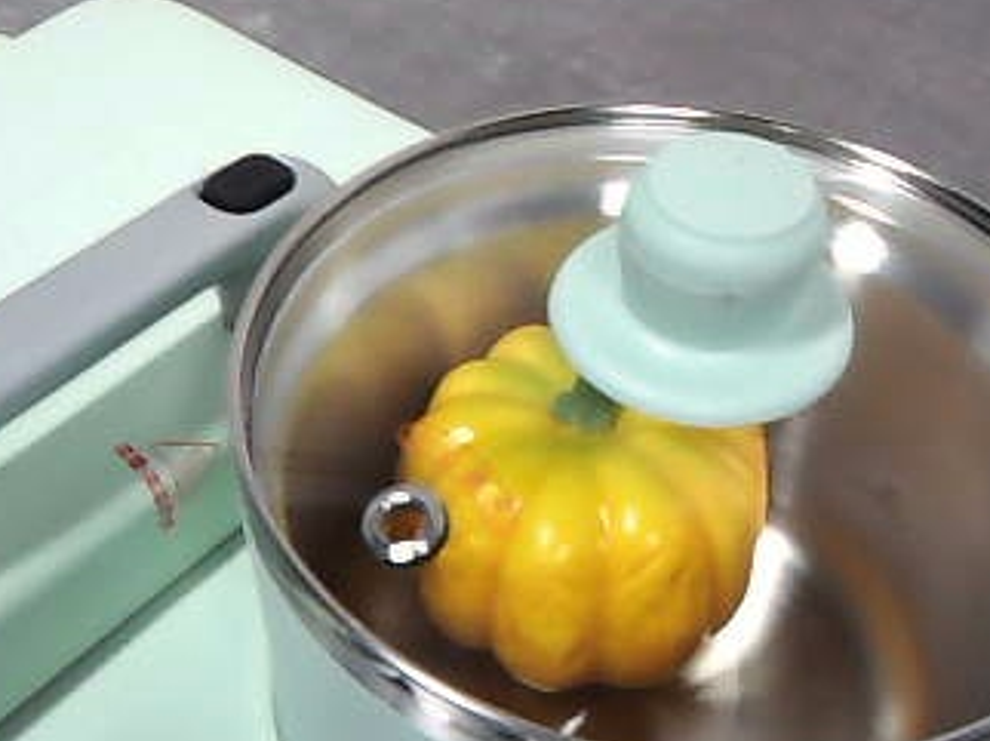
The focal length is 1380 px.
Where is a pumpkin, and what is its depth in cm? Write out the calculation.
Position in the image: (594, 558)
Opposite edges: (400, 440), (739, 600)
Apparent span = √((739 − 400)² + (600 − 440)²) = 375 px
Physical span ≈ 7.9 cm
Depth = focal length × physical span ÷ apparent span = 1380 × 7.9 ÷ 375 = 29.1 cm
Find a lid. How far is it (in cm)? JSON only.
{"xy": [957, 527], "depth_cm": 27.7}
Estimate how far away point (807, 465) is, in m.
0.309
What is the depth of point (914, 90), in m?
0.555
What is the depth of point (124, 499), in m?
0.297
